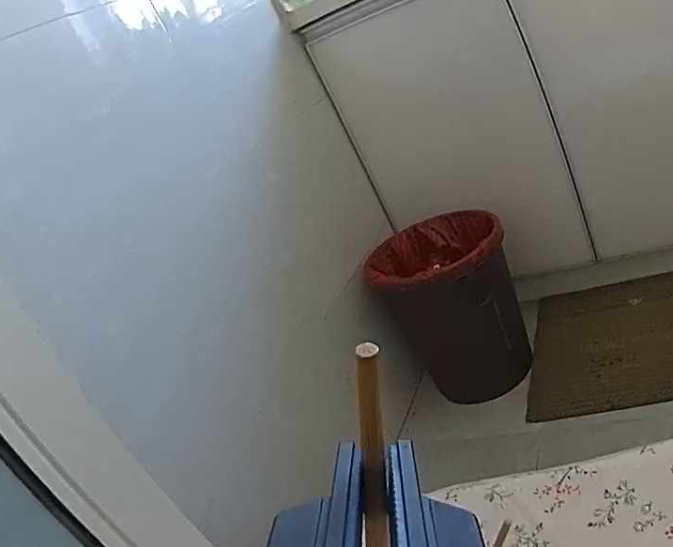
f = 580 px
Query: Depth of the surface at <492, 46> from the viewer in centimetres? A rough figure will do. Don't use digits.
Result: ninety-six centimetres
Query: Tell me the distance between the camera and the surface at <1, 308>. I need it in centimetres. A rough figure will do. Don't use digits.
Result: thirty-nine centimetres
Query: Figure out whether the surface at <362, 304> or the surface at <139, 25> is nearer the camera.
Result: the surface at <139, 25>
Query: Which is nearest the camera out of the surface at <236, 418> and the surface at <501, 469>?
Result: the surface at <236, 418>
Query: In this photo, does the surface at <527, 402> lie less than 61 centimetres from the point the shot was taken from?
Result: no
